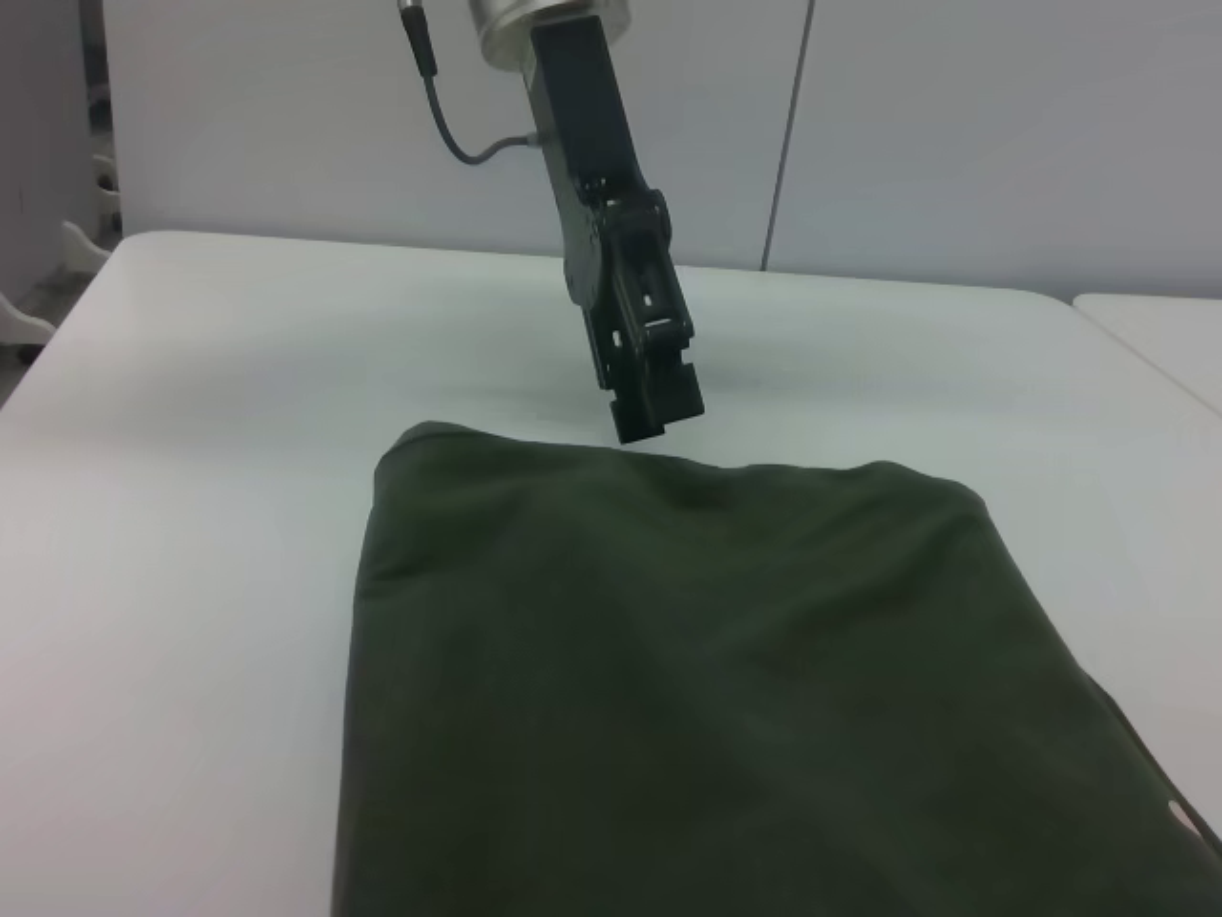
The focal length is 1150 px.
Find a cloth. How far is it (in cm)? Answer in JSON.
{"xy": [655, 686], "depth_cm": 35.6}
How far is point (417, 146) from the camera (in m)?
0.74
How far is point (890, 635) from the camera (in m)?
0.40
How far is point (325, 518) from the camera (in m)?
0.44
